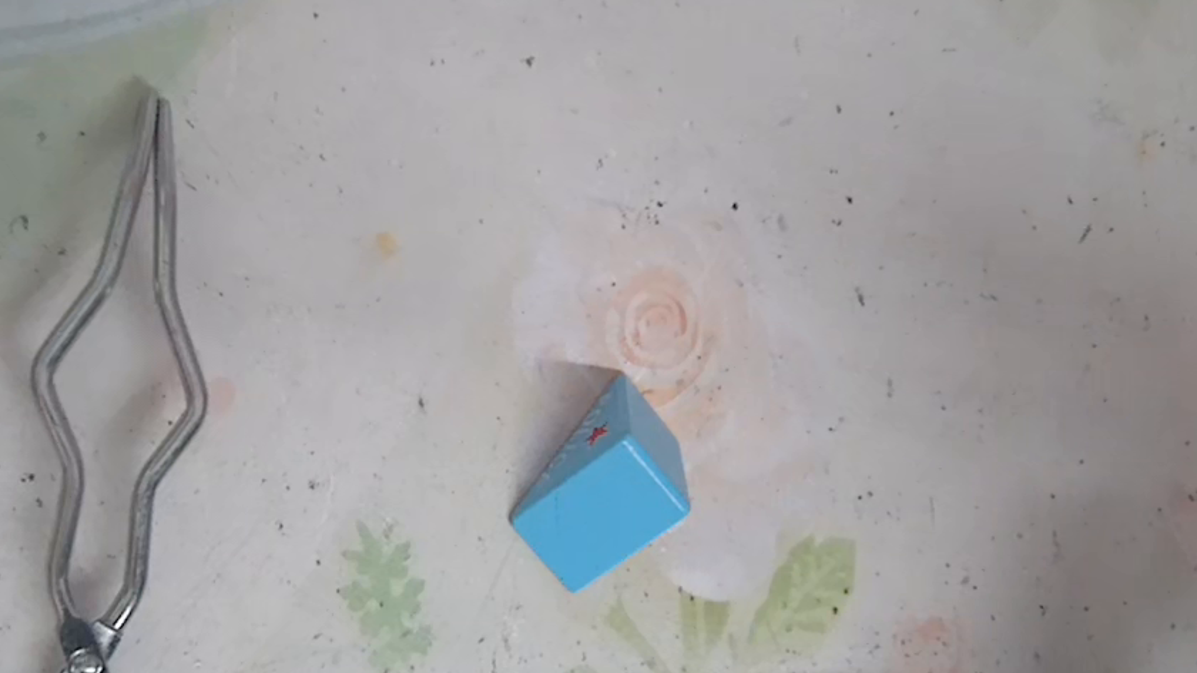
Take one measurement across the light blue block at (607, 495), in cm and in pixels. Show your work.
Real span ≈ 3.3 cm
Edges: (564, 445), (649, 543)
Span in the image = √((649 − 564)² + (543 − 445)²) = 130 px
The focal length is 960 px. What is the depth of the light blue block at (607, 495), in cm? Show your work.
Distance from the camera = focal length × real span / span in the image = 960 × 3.3 / 130 = 24.4 cm
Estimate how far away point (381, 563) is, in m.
0.24
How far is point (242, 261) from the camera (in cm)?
22.9
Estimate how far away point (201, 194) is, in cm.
22.5
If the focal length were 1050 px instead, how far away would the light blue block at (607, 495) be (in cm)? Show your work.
Distance from the camera = focal length × real span / span in the image = 1050 × 3.3 / 130 = 26.7 cm
